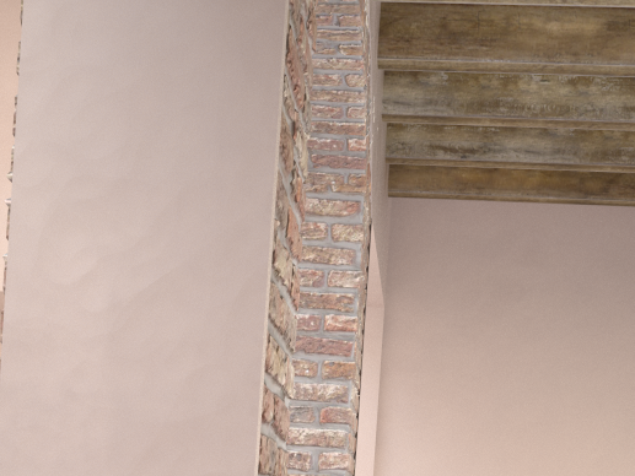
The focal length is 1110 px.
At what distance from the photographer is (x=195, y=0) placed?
68.2 inches

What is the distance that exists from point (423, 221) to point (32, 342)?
4779 mm

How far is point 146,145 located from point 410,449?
4.57 metres

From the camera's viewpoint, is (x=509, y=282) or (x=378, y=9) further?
(x=509, y=282)

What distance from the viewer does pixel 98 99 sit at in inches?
67.4

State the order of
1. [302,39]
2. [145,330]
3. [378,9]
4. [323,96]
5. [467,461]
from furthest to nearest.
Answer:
[467,461] > [378,9] > [323,96] > [302,39] > [145,330]

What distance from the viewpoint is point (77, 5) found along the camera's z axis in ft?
5.74

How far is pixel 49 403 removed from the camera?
1613 millimetres

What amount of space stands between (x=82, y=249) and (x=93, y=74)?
0.84ft

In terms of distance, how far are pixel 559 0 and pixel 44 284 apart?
2.40 m

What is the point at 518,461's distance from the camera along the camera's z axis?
5948 mm

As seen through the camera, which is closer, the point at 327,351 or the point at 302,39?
the point at 302,39

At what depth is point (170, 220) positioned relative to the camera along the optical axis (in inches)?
65.4

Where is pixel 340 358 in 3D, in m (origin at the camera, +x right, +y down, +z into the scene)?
(0.08, 0.41, 3.83)

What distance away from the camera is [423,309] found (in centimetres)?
619

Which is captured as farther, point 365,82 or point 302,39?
point 365,82

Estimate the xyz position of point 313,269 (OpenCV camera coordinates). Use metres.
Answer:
(-0.01, 0.11, 3.91)

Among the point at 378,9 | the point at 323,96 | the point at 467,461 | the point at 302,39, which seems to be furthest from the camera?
the point at 467,461

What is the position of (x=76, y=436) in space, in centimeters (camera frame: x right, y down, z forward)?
(-35, 28, 160)

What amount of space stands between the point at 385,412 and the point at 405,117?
6.48 feet

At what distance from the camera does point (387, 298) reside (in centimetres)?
622

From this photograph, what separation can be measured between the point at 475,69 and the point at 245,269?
106 inches

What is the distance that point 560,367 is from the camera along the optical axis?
238 inches
